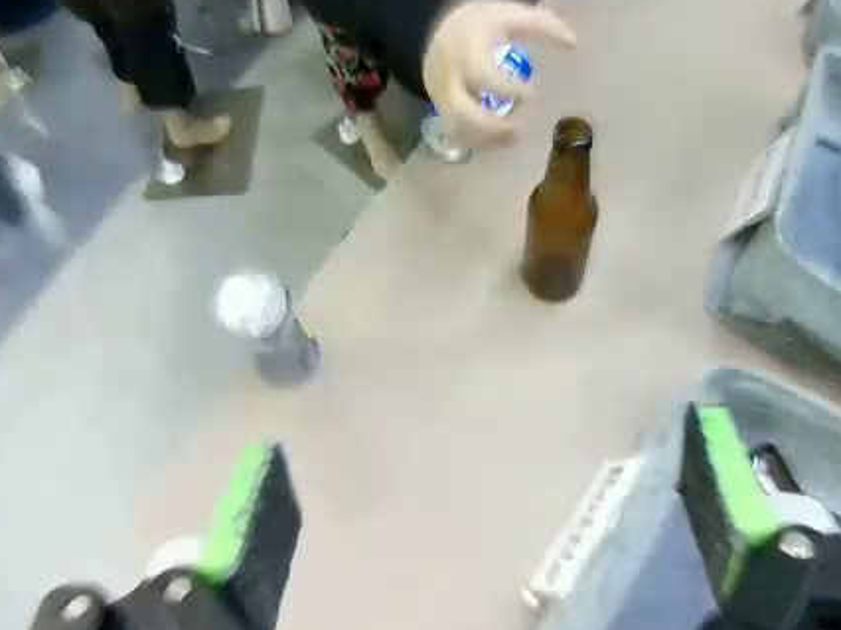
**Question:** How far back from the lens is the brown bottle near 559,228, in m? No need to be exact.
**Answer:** About 0.51 m from the camera.

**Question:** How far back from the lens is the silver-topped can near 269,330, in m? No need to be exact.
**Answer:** About 0.48 m from the camera.

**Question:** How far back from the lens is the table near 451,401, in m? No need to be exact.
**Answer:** About 0.55 m from the camera.

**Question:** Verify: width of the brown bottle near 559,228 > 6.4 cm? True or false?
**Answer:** false

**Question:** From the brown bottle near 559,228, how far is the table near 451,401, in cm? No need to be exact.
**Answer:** It comes to 16 cm.

